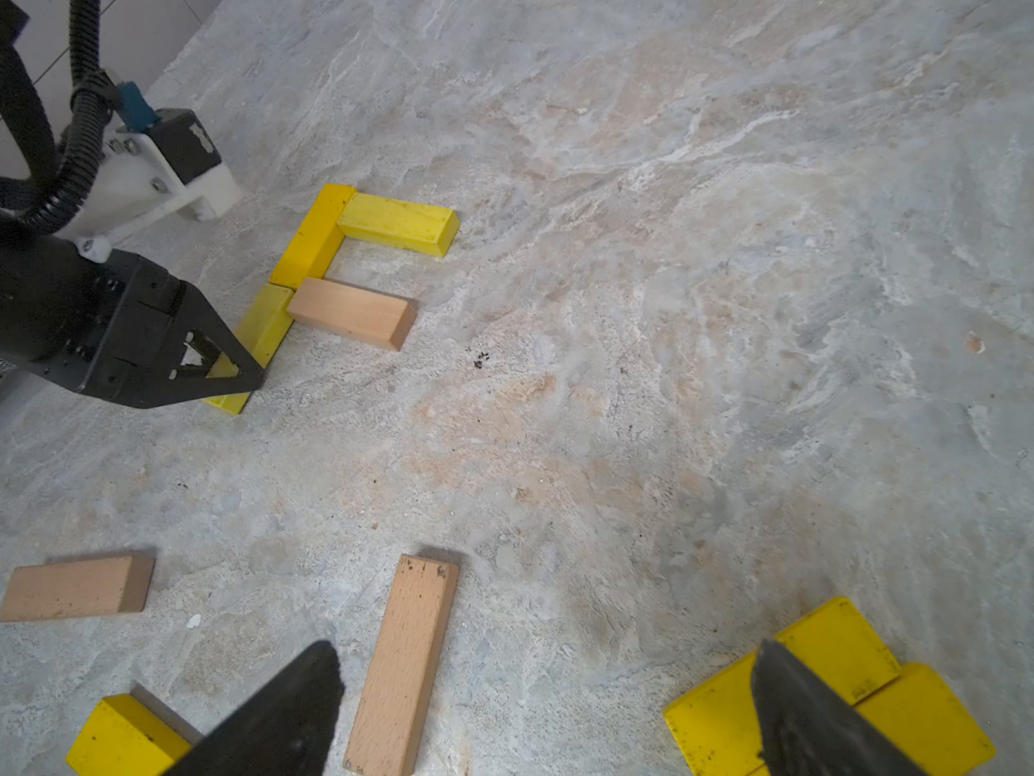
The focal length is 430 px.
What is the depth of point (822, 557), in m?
0.200
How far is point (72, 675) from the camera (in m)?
0.258
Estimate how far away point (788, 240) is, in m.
0.261
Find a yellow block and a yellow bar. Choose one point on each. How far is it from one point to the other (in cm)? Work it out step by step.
Yellow block: at (391, 222), depth: about 31.5 cm
Yellow bar: at (305, 260), depth: about 31.9 cm
Gap across the image: about 6.9 cm
Depth gap = 31.9 - 31.5 = 0.4 cm
Distance = sqrt(gap across the image^2 + depth gap^2) = sqrt(6.9^2 + 0.4^2) = 6.9 cm
